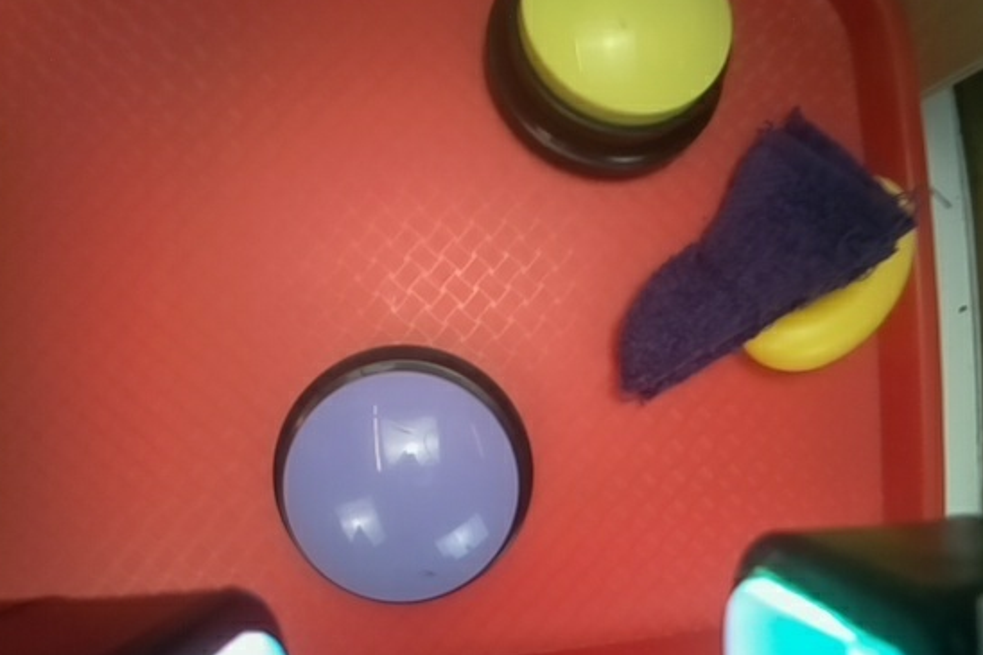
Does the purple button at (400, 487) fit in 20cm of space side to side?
yes
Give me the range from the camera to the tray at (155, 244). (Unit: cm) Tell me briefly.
From the lens, the tray at (155, 244) is about 19.5cm away.
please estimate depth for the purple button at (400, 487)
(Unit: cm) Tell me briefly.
From the lens, the purple button at (400, 487) is about 17.8cm away.
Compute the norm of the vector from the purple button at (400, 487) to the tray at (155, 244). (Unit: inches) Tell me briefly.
The distance of the purple button at (400, 487) from the tray at (155, 244) is about 4.7in.
